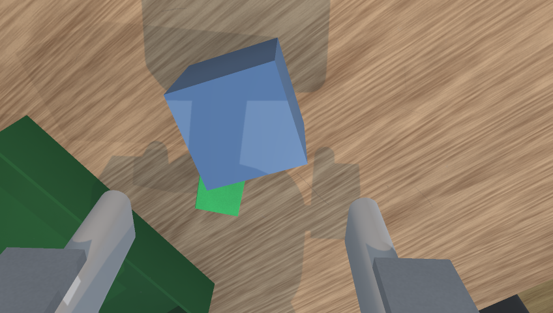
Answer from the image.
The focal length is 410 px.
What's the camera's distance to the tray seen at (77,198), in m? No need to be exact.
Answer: Approximately 0.25 m.
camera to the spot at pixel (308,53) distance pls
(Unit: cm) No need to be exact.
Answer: Approximately 23 cm.
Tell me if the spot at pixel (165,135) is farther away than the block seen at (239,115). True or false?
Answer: True.
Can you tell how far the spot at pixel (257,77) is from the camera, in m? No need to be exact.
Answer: Approximately 0.18 m.
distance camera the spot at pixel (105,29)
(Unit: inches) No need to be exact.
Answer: Approximately 9 in.
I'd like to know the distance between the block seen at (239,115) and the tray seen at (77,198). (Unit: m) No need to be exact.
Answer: Approximately 0.13 m.
